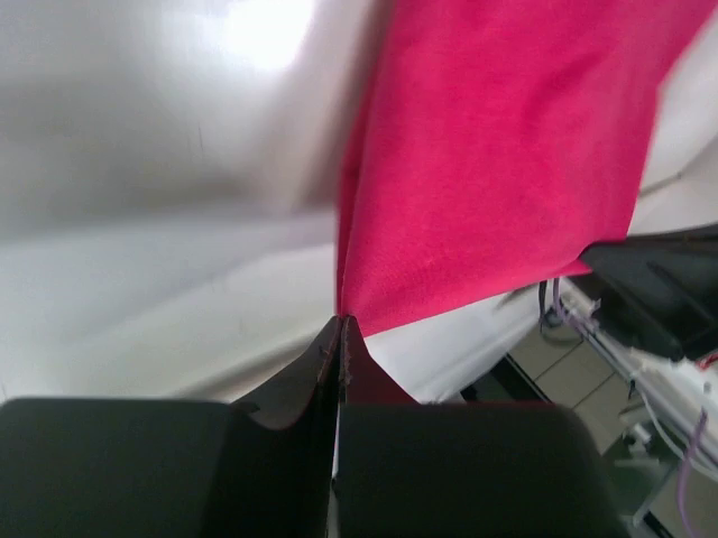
Comparing the spot at x=205, y=315 with the spot at x=619, y=249, the object at greater depth is the spot at x=619, y=249.
The estimated depth of the spot at x=126, y=169 from the camera is 114 mm.
Between the spot at x=6, y=391 and the spot at x=615, y=481, the one that comes first in depth is the spot at x=6, y=391.
In the comparison between the spot at x=89, y=291 and the spot at x=448, y=272, the closer to the camera is the spot at x=89, y=291.
distance from the spot at x=205, y=315 to the spot at x=615, y=481 is roughly 1009 mm
